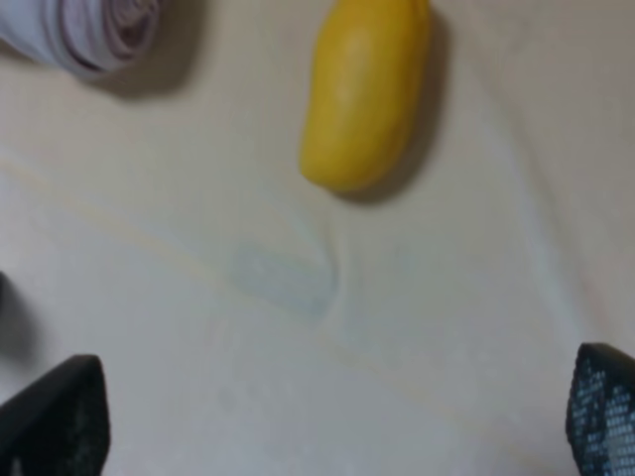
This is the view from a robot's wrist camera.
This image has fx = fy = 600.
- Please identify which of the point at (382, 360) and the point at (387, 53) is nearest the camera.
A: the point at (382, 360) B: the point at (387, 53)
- B
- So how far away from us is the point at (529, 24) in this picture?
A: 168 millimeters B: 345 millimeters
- B
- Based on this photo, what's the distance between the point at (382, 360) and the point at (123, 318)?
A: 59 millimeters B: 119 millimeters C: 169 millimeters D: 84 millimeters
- C
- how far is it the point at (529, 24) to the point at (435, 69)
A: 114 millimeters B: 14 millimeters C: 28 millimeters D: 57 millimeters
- D
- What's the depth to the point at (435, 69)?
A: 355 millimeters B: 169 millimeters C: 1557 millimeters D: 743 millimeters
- A
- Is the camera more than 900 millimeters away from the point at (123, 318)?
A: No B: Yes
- A
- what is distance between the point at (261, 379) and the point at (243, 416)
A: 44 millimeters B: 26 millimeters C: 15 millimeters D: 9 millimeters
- B
